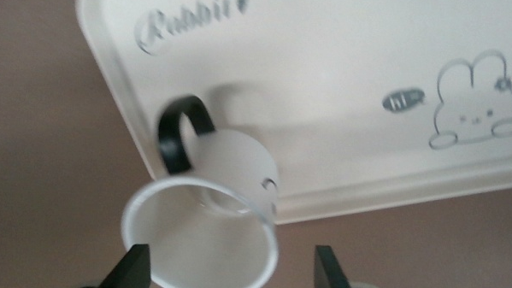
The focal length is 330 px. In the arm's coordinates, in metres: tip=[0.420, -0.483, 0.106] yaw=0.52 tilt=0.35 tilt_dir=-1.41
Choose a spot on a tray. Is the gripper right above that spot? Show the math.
Tray: pixel (364, 53)
Where the gripper would land: (256, 162)
Gap right in the image ≈ 0.073 m
Gap up in the image ≈ 0.087 m
Image right, in the arm's axes = (cos(yaw), sin(yaw)) = (cos(0.52), sin(0.52)) = (0.868, 0.497)
Image up, in the arm's axes = (-sin(yaw), cos(yaw)) = (-0.497, 0.868)
Move = gap right × image right + gap up × image up = 0.073 × (0.868, 0.497) + 0.087 × (-0.497, 0.868) = (0.020, 0.112) m
Goal = tip + move = (0.420, -0.483) + (0.020, 0.112) = (0.440, -0.371) m
Length of the move = √(0.020² + 0.112²) = 0.114 m
Lined up (within 0.02 m)? 0.114 ≥ 0.02, so no
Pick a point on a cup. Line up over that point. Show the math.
Cup: pixel (204, 217)
Where the gripper would land: (256, 162)
Gap right in the image ≈ -0.040 m
Gap up in the image ≈ -0.037 m
Image right, in the arm's axes = (cos(yaw), sin(yaw)) = (cos(0.52), sin(0.52)) = (0.868, 0.497)
Image up, in the arm's axes = (-sin(yaw), cos(yaw)) = (-0.497, 0.868)
Move = gap right × image right + gap up × image up = -0.040 × (0.868, 0.497) + (-0.037) × (-0.497, 0.868) = (-0.016, -0.052) m
Goal = tip + move = (0.420, -0.483) + (-0.016, -0.052) = (0.404, -0.535) m
Length of the move = √((-0.016)² + (-0.052)²) = 0.054 m
Lined up already (within 0.02 m)? 0.054 ≥ 0.02, so no
